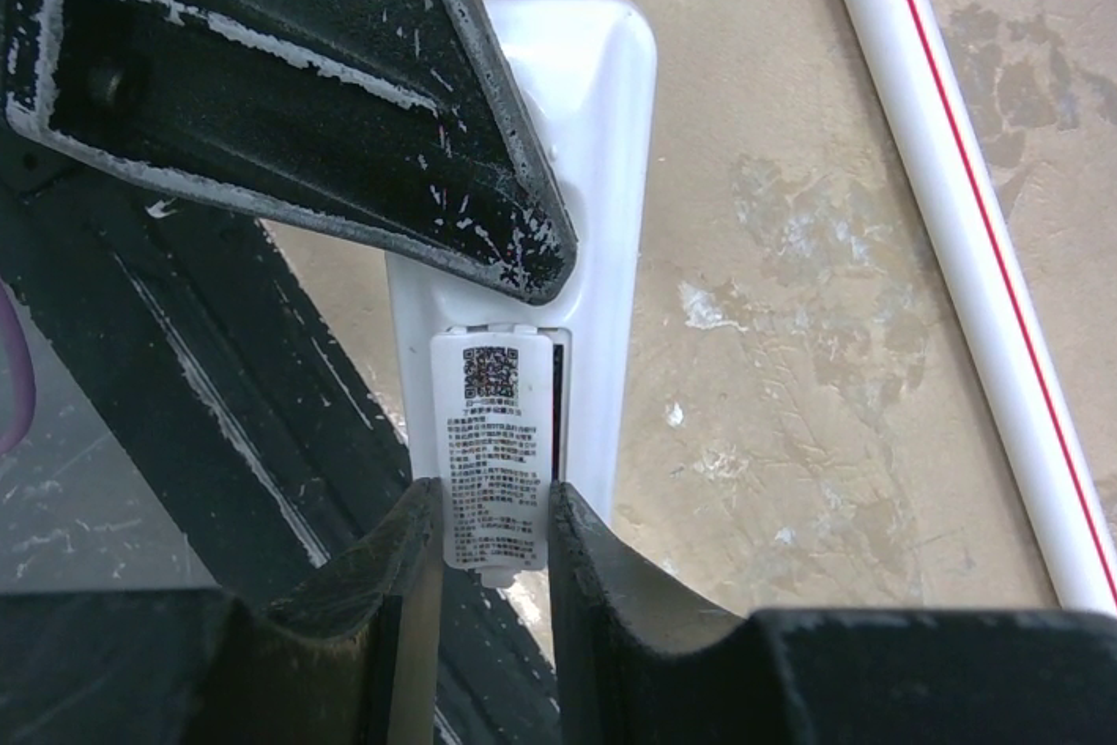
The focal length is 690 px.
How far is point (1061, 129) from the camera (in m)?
0.282
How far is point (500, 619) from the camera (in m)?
0.318
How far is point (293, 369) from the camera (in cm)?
29.9
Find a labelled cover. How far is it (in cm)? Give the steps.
Position in the image: (497, 415)
Endpoints: (440, 459), (552, 452)
Apparent size = sqrt((552 - 440)^2 + (459 - 452)^2) = 112 px
Physical size: about 2.4 cm
Depth = focal length * physical size / apparent size = 690 * 2.4 / 112 = 14.8 cm
